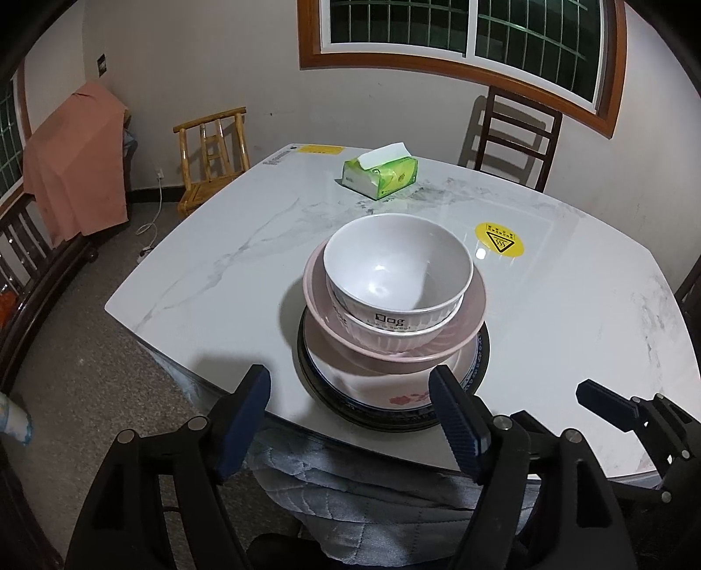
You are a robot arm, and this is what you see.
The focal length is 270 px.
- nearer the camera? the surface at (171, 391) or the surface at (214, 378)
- the surface at (214, 378)
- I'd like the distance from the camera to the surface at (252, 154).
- 1323 mm
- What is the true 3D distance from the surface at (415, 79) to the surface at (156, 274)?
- 1193 mm
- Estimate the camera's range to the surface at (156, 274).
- 367 mm
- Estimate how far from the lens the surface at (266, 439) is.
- 269 mm
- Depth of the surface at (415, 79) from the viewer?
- 856 mm
